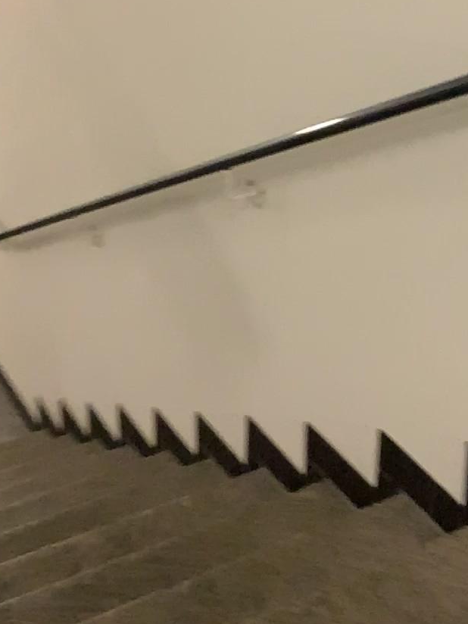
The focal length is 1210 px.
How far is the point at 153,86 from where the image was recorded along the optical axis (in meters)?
3.37

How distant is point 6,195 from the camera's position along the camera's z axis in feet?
14.9

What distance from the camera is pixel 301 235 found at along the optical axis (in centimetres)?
278

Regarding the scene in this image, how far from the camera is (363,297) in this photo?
2588 mm

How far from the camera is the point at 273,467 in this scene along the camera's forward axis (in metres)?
3.14

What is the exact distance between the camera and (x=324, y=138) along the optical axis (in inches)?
97.1

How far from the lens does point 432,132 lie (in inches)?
87.6

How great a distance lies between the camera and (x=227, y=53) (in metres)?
2.90

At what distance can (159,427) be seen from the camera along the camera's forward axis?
151 inches
